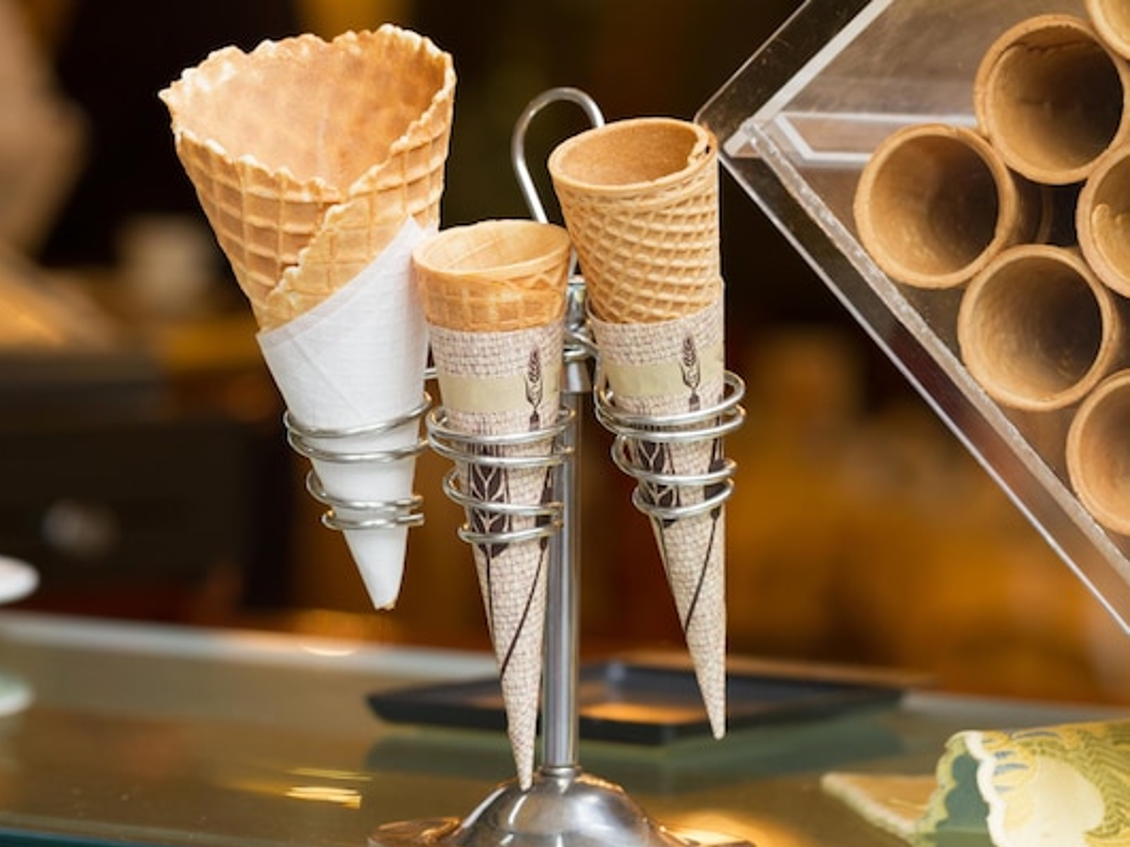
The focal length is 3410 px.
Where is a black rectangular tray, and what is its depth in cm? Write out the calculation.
Pixel: (654, 701)
Edge pixels: (373, 709), (914, 684)
Span in pixels = sqrt((914 - 373)^2 + (709 - 684)^2) = 542 px
Real span ≈ 21.4 cm
Depth = focal length * real span / span in pixels = 3410 * 21.4 / 542 = 134.6 cm
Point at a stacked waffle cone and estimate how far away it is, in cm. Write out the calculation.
Pixel: (660, 335)
Edge pixels: (626, 122), (720, 735)
Span in pixels = sqrt((720 - 626)^2 + (735 - 122)^2) = 620 px
Real span ≈ 18.3 cm
Depth = focal length * real span / span in pixels = 3410 * 18.3 / 620 = 100.7 cm
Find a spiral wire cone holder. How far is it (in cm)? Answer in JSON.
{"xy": [562, 784], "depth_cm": 106.4}
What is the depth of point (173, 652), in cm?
152.6
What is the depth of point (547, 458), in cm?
102.0
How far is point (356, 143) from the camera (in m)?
1.064
